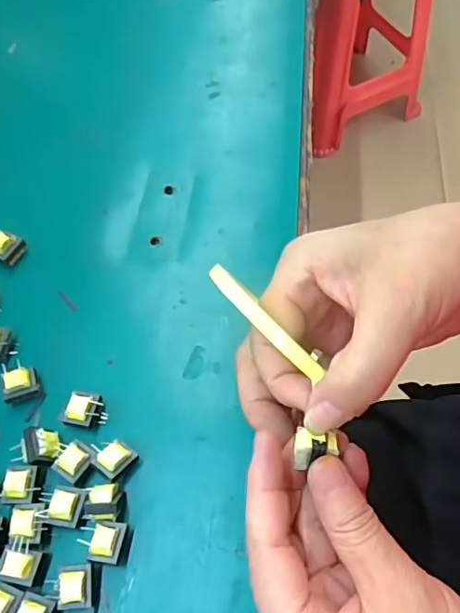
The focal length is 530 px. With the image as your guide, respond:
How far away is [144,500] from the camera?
269 mm

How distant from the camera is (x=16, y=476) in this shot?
0.264m

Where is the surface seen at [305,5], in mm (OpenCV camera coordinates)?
(65, -254, 473)

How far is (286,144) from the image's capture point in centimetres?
39.8

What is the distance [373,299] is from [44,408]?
0.652ft

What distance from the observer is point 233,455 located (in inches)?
10.86

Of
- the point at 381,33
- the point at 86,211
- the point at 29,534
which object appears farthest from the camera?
the point at 381,33

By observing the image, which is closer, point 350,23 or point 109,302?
point 109,302

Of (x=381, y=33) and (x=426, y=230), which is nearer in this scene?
(x=426, y=230)

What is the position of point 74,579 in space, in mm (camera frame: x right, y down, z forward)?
(-72, 127, 238)

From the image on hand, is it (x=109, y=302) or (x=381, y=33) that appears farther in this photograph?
(x=381, y=33)

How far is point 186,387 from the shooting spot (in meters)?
0.302

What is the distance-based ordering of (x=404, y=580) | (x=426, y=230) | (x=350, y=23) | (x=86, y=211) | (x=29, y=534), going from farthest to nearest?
(x=350, y=23) → (x=86, y=211) → (x=29, y=534) → (x=426, y=230) → (x=404, y=580)

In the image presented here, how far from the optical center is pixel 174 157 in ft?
1.281

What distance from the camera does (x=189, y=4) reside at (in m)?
0.477

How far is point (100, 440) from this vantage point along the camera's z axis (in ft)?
0.943

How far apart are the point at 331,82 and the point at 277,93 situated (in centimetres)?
94.2

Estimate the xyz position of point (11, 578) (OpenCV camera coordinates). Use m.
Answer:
(-0.102, 0.127, 0.239)

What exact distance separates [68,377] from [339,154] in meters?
1.225

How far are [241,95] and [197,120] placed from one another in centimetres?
4.1

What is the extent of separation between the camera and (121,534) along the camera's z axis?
0.250 metres

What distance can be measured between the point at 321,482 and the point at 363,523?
0.070 ft

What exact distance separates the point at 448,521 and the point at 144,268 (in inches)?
9.85
